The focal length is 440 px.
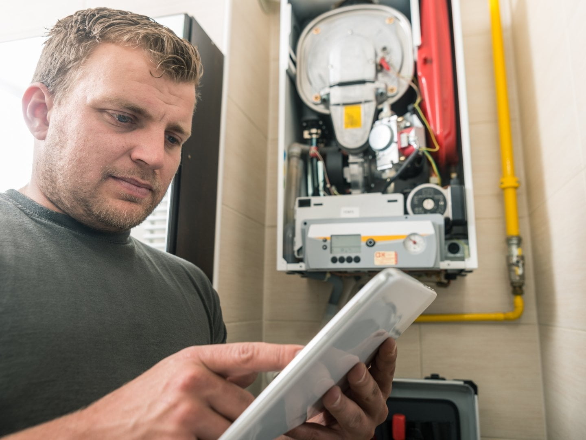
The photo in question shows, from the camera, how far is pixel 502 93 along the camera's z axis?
5.54ft

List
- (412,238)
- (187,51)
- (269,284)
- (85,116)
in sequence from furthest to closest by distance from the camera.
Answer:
1. (269,284)
2. (412,238)
3. (187,51)
4. (85,116)

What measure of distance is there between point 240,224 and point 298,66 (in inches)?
25.9

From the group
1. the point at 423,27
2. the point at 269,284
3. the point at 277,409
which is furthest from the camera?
the point at 269,284

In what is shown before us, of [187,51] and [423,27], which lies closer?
[187,51]

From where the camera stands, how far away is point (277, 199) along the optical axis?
1894 millimetres

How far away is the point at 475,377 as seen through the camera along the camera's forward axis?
159cm

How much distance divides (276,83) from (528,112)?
3.65 ft

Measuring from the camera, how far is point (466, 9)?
1.86 metres

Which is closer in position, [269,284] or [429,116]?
[429,116]

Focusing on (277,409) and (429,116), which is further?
(429,116)

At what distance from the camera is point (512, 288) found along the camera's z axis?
160cm

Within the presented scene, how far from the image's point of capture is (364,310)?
1.30 ft

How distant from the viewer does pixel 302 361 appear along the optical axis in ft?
1.23

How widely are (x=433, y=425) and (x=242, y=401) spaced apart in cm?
114

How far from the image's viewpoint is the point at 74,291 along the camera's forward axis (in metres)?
0.68

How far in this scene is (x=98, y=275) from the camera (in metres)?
0.74

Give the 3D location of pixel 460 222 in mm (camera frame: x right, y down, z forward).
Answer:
(535, 9, 1381)

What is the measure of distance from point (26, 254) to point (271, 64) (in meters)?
1.70

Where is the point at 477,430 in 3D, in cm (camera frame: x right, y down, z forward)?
(56, 64, 130)

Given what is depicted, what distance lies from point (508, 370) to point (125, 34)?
1.61 m

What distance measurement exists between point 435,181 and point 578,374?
2.35ft

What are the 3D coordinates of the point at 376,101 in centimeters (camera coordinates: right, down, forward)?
(30, -43, 156)
